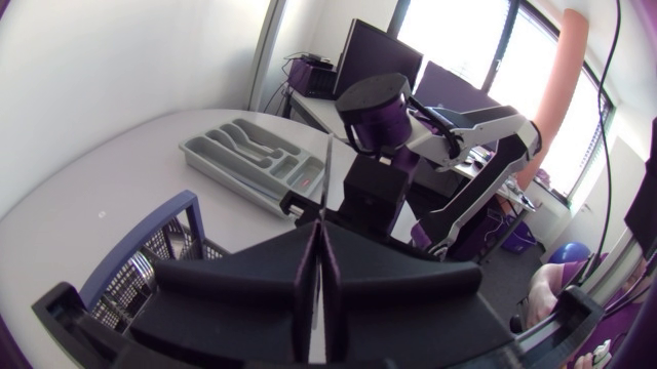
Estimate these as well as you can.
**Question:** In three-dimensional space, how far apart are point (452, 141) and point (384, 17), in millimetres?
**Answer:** 2108 millimetres.

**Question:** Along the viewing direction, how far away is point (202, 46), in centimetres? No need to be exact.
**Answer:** 79 centimetres.

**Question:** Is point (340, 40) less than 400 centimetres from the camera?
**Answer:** Yes.

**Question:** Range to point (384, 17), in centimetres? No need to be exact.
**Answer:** 177 centimetres.

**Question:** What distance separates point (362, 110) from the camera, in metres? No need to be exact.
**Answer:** 0.19 metres.

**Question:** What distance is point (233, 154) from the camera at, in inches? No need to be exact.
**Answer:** 23 inches.

